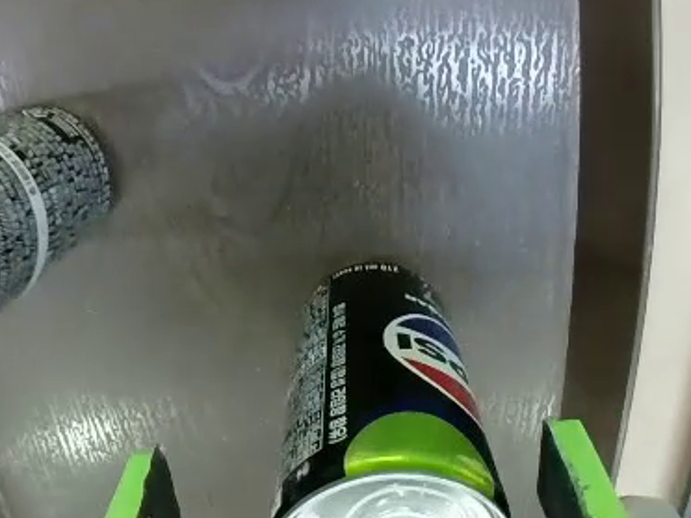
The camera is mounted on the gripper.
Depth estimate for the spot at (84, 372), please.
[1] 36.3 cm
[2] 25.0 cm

2

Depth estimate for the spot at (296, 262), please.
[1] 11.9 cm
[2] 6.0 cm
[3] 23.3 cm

3

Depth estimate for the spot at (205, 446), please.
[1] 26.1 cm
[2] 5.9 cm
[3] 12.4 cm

1

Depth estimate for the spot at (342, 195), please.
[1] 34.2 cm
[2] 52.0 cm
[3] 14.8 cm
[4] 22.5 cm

4

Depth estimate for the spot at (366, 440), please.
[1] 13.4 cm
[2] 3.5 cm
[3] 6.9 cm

1

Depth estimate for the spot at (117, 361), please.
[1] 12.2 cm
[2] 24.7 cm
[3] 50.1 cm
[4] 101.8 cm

2

